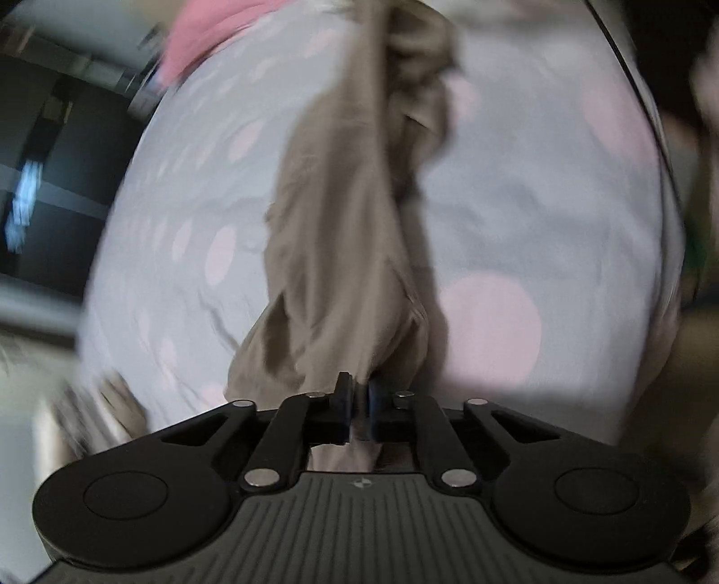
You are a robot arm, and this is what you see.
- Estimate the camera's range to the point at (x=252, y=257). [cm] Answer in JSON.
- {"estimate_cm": 30}
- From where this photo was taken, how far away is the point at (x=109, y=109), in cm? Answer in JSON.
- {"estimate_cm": 152}
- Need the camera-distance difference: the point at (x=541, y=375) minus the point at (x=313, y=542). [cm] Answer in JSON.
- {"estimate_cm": 10}
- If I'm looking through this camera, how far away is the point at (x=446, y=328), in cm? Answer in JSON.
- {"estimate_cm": 18}
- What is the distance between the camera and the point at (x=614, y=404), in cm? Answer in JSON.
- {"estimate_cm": 12}
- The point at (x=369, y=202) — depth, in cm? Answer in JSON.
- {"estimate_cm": 19}
